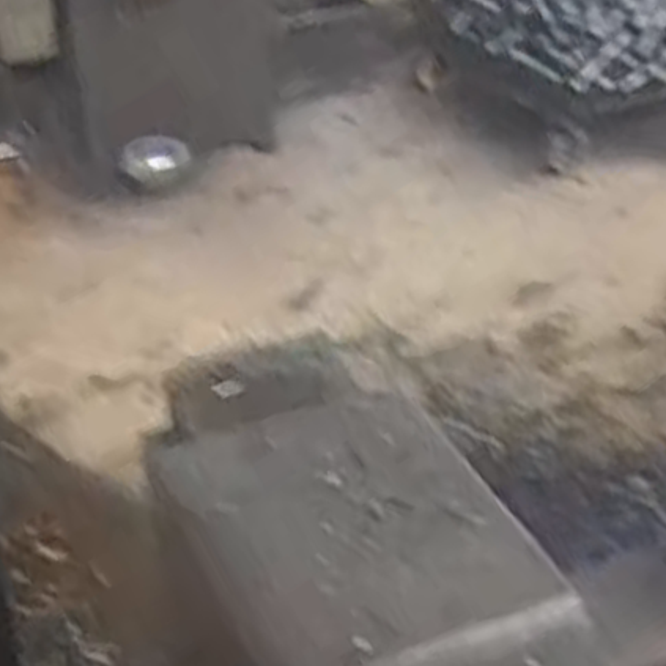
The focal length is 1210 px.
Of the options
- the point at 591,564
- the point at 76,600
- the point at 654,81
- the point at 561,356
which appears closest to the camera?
the point at 591,564

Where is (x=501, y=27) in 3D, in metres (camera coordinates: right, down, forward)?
(0.403, -0.731, 2.879)

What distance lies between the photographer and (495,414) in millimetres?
2255

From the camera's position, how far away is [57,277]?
2.632 metres

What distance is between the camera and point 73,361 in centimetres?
260.2

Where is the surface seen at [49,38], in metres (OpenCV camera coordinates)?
(-0.670, -0.696, 2.817)

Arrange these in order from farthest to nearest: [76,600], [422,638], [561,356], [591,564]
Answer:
[561,356], [76,600], [591,564], [422,638]

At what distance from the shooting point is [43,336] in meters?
2.587

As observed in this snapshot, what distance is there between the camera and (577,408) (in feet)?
7.327

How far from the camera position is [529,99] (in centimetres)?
289.8

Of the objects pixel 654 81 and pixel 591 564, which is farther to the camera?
pixel 654 81

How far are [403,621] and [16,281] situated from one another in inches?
80.91

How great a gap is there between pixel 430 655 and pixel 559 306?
1904mm

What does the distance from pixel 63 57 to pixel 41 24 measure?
0.302 ft

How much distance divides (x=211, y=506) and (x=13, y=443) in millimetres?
1506

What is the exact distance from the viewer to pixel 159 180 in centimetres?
286.7

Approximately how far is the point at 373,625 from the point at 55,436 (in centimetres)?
161.8

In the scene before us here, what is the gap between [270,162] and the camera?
2913 millimetres

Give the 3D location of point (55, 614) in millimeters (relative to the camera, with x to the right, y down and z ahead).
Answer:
(-410, 415, 1808)

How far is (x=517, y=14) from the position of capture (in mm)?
2822

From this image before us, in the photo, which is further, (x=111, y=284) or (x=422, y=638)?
(x=111, y=284)

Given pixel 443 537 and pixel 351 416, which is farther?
pixel 351 416

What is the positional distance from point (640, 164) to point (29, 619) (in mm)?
1740
